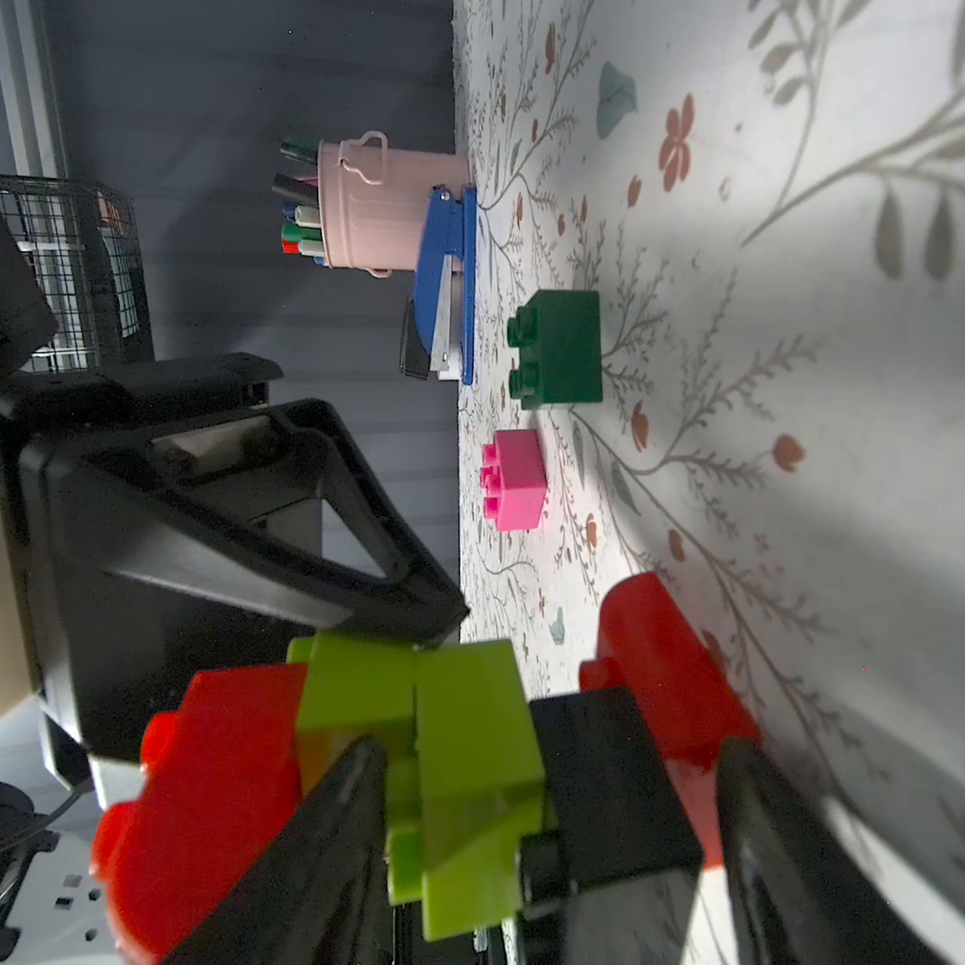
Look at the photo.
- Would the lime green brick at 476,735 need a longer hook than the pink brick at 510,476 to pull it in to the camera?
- No
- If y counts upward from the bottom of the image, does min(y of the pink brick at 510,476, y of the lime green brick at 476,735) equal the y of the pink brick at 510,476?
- No
